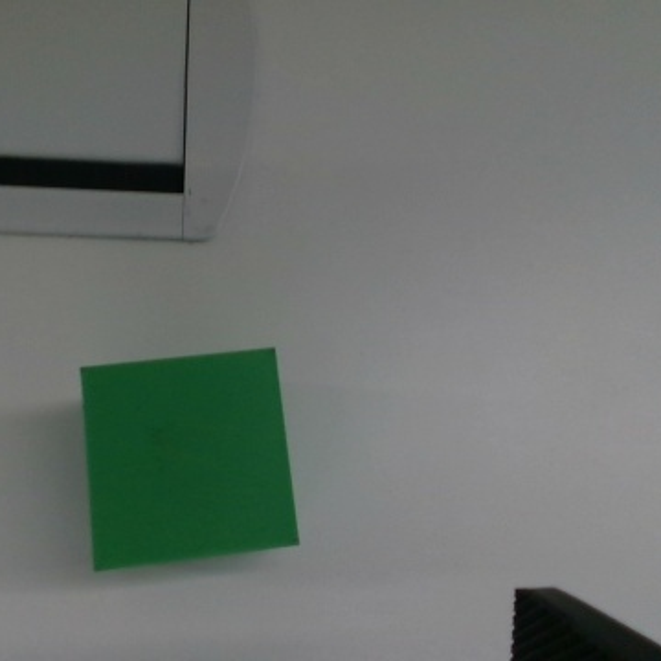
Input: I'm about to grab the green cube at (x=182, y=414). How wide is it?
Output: 50 mm
